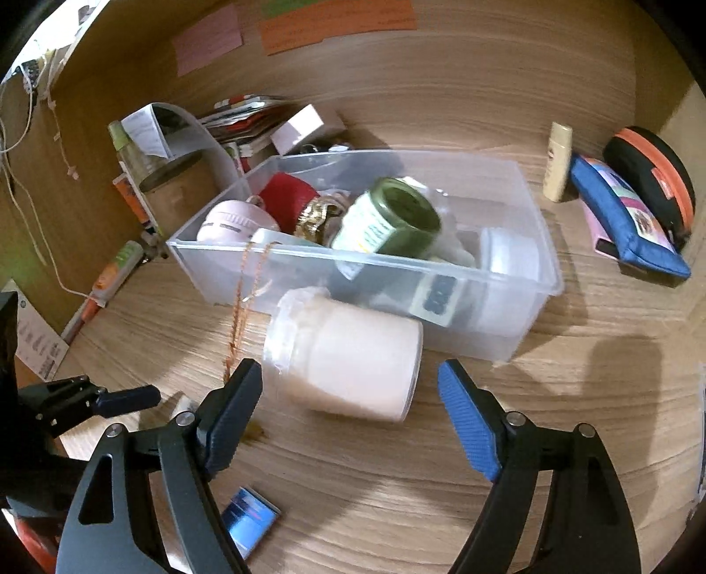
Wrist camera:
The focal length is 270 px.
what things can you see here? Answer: clear bin, jars, zip pouches, small bottle, papers, cords, gripper
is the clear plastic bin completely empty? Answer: no, the bin has several things in it, including a jar with a green lid.
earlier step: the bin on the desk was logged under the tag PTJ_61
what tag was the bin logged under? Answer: PTJ_61
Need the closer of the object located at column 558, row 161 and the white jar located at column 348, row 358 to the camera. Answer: Pretty sure it's the white jar.
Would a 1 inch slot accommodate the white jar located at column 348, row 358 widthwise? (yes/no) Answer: no
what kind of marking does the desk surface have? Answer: it has a wavy wood grain pattern running across it.
